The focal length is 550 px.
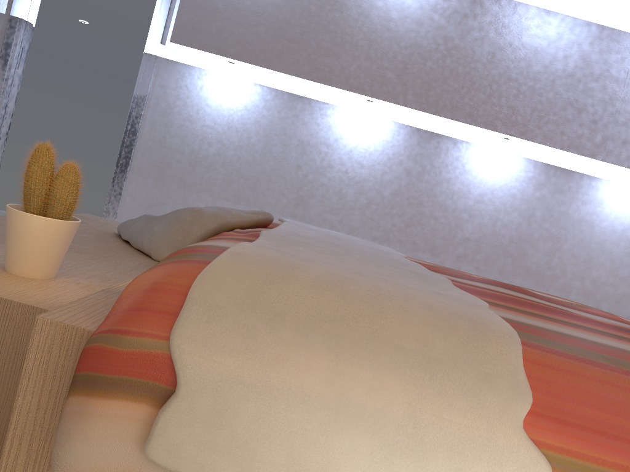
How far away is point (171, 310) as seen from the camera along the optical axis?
71cm

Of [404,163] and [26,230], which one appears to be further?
[404,163]

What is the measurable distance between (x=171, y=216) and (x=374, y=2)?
92.9 inches

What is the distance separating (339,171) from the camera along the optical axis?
12.3 feet

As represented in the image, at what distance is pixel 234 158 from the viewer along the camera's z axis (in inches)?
148

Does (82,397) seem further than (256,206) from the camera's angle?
No

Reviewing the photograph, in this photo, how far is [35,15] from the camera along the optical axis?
3.79 m

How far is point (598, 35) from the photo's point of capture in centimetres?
349

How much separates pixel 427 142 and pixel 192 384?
3320 millimetres

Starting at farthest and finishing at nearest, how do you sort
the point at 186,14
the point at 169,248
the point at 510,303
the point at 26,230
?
the point at 186,14 > the point at 169,248 > the point at 510,303 > the point at 26,230

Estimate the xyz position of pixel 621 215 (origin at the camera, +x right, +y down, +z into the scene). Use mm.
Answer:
(2118, -143, 3776)

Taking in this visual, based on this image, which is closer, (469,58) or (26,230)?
(26,230)

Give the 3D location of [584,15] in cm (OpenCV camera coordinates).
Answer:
(172, -141, 349)

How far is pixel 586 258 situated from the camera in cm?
379

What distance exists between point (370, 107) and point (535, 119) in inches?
42.3

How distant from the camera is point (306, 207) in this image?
12.4 ft

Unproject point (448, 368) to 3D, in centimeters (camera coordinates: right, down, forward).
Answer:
(18, 18, 73)

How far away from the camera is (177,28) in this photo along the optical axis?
3482 millimetres

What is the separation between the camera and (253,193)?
12.3 feet

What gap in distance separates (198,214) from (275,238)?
0.69 meters

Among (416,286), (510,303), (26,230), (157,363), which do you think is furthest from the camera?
(510,303)

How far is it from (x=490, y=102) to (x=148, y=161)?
231 centimetres

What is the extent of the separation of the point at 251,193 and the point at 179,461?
3157mm
